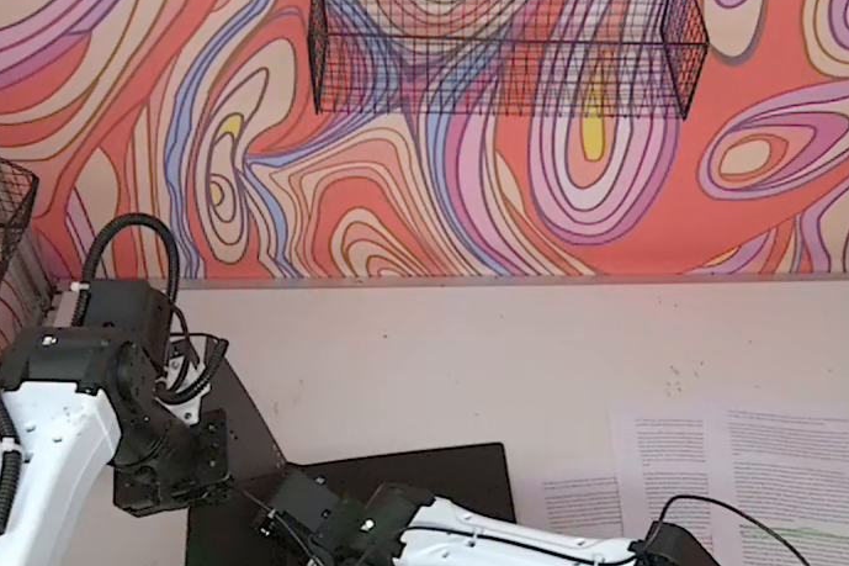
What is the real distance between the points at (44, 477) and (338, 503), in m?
0.28
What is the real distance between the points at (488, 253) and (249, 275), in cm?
33.6
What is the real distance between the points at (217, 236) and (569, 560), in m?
0.80
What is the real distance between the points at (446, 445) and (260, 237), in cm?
41.1
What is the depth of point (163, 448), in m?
0.68
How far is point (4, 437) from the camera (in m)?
0.52
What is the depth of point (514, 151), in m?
1.13
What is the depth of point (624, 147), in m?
1.14
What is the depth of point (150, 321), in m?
0.68
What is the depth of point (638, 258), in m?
1.26
